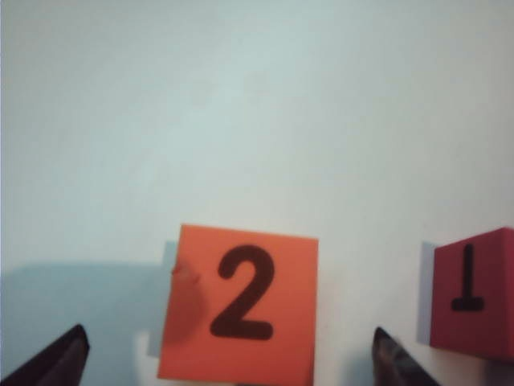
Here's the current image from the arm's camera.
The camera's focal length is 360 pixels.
After a horizontal mirror of the image, is the red block at (474, 267) found to the left or right of the orange block at (239, 326)?
Options: left | right
-> left
Tallying items from right to left across the image, does the red block at (474, 267) get tallied before the orange block at (239, 326)?
Options: no | yes
-> yes
